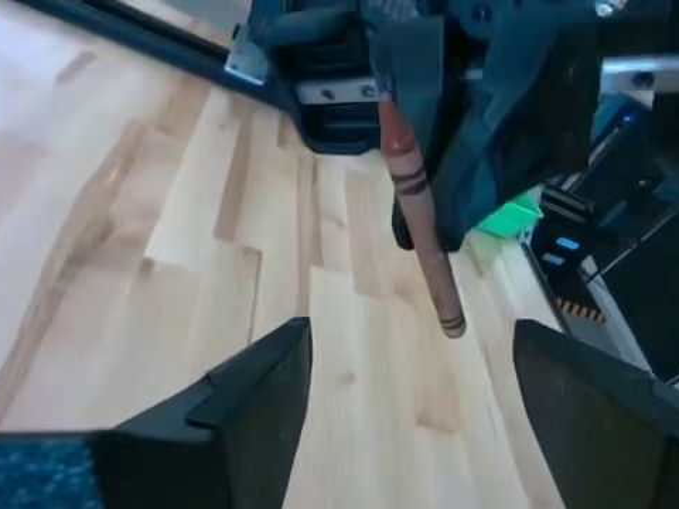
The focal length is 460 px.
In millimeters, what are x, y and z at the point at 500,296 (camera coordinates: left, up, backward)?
(-187, -49, -521)

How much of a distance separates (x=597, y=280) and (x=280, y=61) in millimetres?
3084

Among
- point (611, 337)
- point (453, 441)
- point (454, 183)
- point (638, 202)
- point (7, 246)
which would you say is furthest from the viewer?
point (611, 337)

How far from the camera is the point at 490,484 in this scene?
0.330 metres

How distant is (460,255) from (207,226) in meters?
0.299

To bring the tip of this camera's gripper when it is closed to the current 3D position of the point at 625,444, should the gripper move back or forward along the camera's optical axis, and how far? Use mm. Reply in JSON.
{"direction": "back", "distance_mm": 45}

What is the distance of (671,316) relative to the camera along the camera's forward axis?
7.241ft

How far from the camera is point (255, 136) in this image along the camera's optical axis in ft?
1.771

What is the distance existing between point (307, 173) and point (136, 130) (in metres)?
0.179

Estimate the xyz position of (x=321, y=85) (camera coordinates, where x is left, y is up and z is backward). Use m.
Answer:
(0.007, 0.073, -0.199)

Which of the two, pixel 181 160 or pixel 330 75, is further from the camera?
pixel 181 160

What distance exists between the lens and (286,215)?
45.9cm

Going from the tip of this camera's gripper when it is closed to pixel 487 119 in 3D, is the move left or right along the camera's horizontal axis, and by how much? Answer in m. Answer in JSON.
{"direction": "right", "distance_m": 0.024}

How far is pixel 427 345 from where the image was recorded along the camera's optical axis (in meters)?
0.410

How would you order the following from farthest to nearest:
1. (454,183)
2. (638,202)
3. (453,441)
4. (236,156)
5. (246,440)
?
(638,202), (236,156), (453,441), (454,183), (246,440)

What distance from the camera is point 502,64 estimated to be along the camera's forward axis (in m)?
0.134

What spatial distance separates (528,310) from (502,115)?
17.57 inches

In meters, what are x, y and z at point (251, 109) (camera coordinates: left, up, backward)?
(0.109, 0.180, -0.581)

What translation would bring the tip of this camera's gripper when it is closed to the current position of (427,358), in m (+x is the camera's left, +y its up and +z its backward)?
(-0.060, -0.071, -0.290)

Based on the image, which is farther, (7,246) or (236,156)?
(236,156)

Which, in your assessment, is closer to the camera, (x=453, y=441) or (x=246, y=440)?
(x=246, y=440)

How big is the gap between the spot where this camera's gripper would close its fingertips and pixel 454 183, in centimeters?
4.5

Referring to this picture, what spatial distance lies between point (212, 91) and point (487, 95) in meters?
0.504

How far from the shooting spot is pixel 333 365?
350 mm

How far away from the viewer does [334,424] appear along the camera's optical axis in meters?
0.315

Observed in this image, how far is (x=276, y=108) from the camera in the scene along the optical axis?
612 mm
